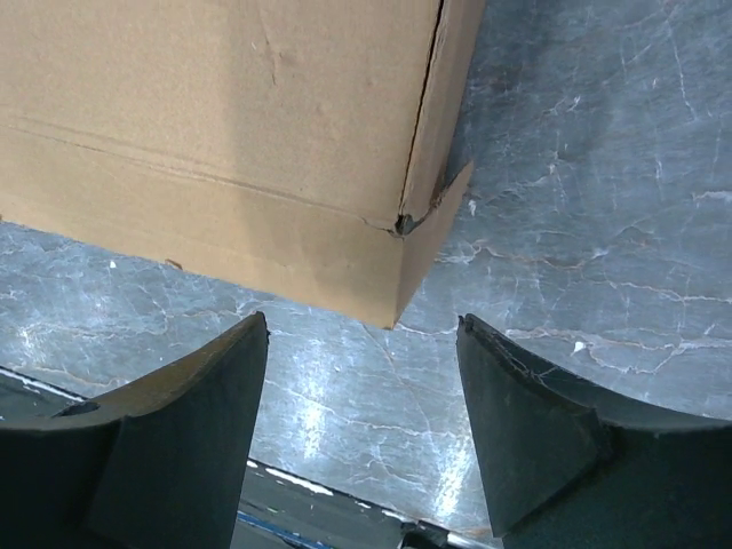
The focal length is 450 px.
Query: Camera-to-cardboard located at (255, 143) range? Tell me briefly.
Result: Maybe 12.8 centimeters.
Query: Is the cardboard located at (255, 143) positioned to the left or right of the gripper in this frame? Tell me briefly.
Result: I'd say left.
